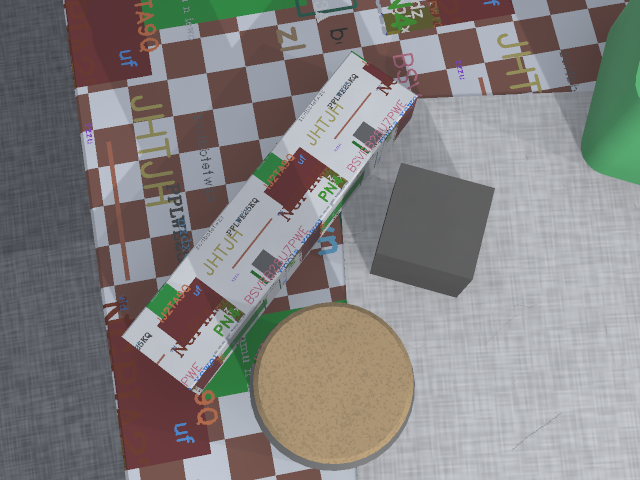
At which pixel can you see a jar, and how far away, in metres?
(332, 386), 0.328 metres

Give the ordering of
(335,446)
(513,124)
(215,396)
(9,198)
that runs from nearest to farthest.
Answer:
(335,446), (215,396), (513,124), (9,198)

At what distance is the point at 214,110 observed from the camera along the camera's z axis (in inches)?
19.64

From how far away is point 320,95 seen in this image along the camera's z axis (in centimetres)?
46.2

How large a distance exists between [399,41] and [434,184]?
0.116 m

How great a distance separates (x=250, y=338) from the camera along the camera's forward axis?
1.532 feet

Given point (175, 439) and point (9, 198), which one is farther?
point (9, 198)

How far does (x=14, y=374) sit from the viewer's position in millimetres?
1321

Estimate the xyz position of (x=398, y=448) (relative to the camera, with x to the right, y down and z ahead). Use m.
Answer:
(0.041, 0.108, 0.453)

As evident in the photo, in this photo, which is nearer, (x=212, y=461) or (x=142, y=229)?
(x=212, y=461)

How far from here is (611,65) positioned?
476 mm

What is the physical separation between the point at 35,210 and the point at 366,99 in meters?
1.040

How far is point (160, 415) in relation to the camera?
0.456 m

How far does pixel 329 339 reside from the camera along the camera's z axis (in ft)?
1.090

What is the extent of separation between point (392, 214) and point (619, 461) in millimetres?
176

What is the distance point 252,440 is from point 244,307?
0.243 feet

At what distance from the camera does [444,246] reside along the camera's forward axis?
0.429 metres

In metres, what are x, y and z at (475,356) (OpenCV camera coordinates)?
(0.083, 0.062, 0.465)
